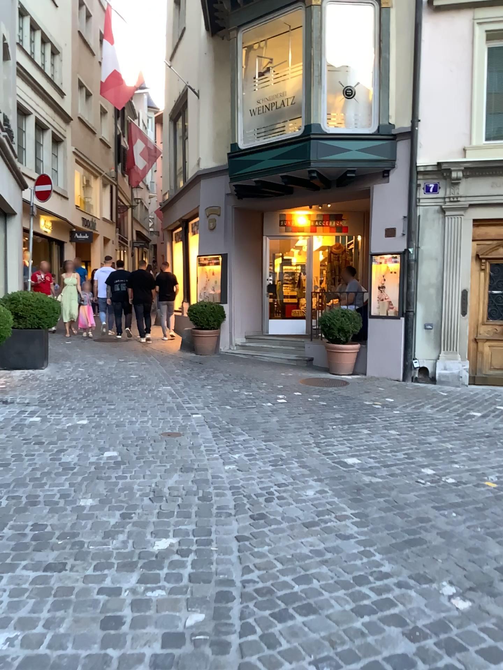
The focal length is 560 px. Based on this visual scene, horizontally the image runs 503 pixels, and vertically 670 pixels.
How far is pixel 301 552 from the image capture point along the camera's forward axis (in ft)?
8.93

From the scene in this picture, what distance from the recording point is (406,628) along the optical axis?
213cm

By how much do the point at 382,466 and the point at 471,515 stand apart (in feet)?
3.15

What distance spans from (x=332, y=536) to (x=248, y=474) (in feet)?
3.56

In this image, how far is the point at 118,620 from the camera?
84.4 inches

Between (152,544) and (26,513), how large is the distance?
0.83 metres

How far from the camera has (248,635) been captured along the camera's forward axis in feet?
6.79

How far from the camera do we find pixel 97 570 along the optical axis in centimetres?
251

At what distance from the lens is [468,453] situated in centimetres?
457

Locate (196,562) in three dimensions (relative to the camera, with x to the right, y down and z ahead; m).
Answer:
(-0.25, 1.10, 2.61)

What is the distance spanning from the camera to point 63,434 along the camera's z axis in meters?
4.65

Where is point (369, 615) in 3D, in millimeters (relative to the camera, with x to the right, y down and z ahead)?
(470, 1138, 2207)

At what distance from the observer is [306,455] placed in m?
4.38

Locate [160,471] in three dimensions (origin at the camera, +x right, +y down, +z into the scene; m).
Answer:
(-0.63, 1.01, 3.91)

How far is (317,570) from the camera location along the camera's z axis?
254 cm
